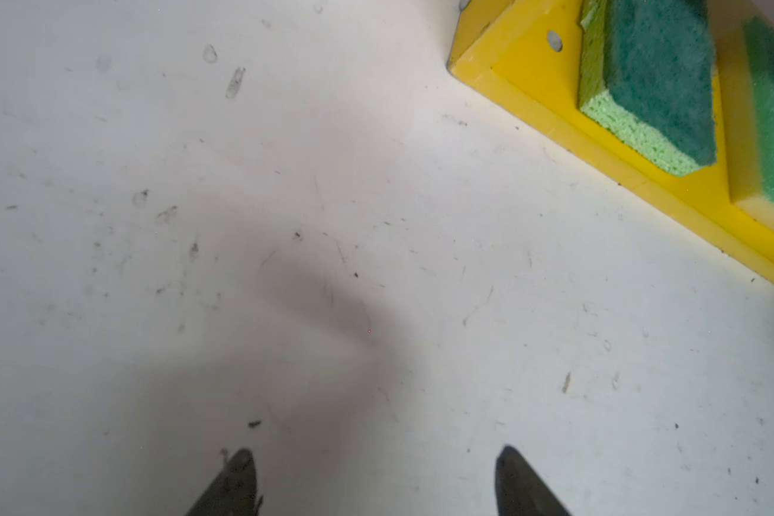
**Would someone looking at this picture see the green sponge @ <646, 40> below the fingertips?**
no

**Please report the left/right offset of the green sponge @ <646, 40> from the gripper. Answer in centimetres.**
right: 12.2 centimeters

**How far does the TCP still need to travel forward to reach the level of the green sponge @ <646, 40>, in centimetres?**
13.4 centimeters

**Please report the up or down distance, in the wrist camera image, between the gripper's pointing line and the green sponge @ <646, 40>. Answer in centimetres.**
up: 8.1 centimeters

